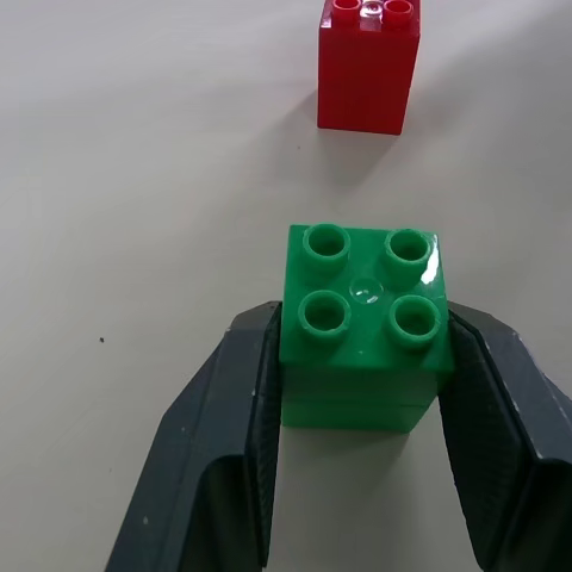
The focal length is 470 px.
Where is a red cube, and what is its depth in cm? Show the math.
Location: (367, 38)
Opposite edges: (320, 64), (414, 67)
Size in pixels = √((414 − 320)² + (67 − 64)²) = 94 px
True size ≈ 3.2 cm
Distance = focal length × true size ÷ size in pixels = 470 × 3.2 ÷ 94 = 16.0 cm
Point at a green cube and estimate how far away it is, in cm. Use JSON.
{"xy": [365, 348], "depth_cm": 8.2}
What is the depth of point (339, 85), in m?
0.164
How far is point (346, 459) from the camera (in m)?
0.099
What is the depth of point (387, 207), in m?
0.153
